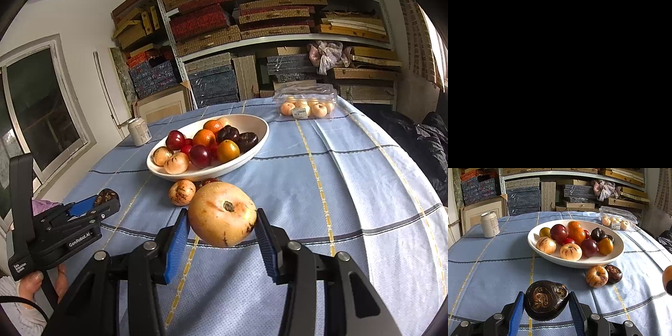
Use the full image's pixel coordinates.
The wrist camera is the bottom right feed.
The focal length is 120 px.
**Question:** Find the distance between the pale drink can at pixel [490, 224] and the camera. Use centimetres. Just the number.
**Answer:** 35.9

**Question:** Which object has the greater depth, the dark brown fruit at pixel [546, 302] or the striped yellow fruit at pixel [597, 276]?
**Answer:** striped yellow fruit

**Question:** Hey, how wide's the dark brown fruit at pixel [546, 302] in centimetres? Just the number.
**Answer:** 4.3

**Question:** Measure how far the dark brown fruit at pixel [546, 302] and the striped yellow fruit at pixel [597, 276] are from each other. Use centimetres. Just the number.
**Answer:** 11.5

